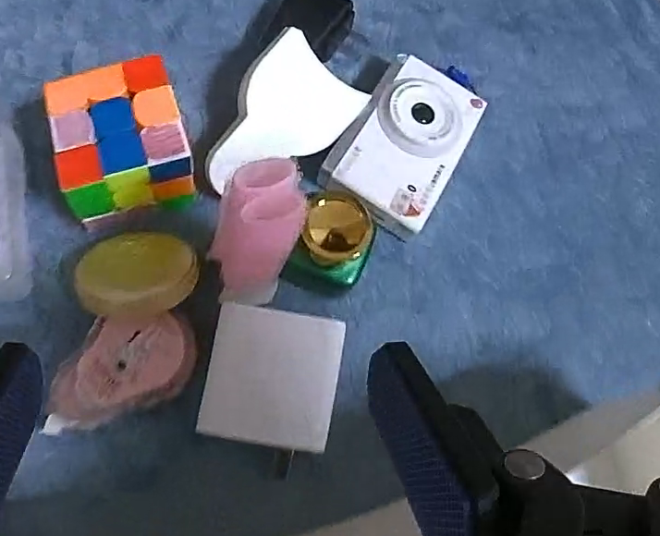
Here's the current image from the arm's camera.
Of the pair the surface at (336, 91) and the surface at (580, 1), the one farther out is the surface at (580, 1).
In this image, the depth of the surface at (580, 328) is roughly 0.287 m.
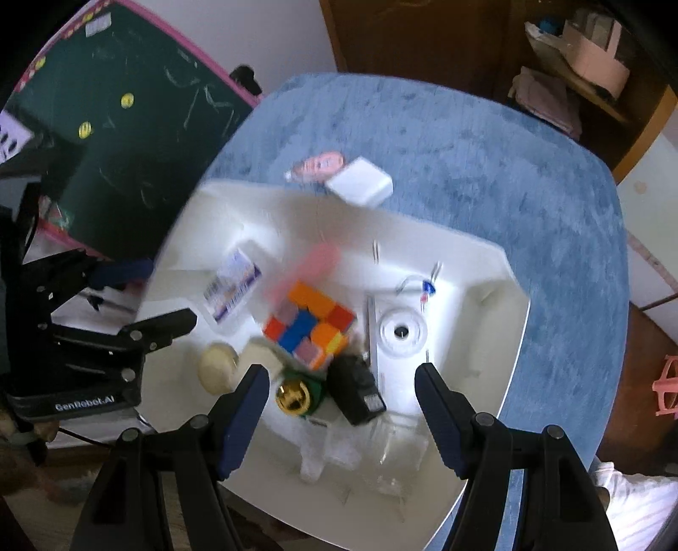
Of the pair the surface at (508, 298) and the surface at (245, 350), the one farther out is the surface at (245, 350).
In this image, the depth of the surface at (326, 111) is roughly 0.337 m.
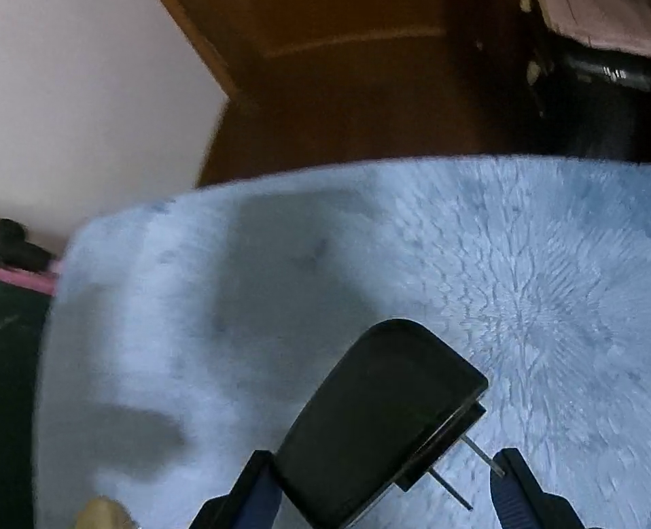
Of the pair the surface at (90, 283) and the surface at (497, 146), the one farther out is the surface at (497, 146).
In this image, the depth of the surface at (169, 519) is roughly 0.224 m.
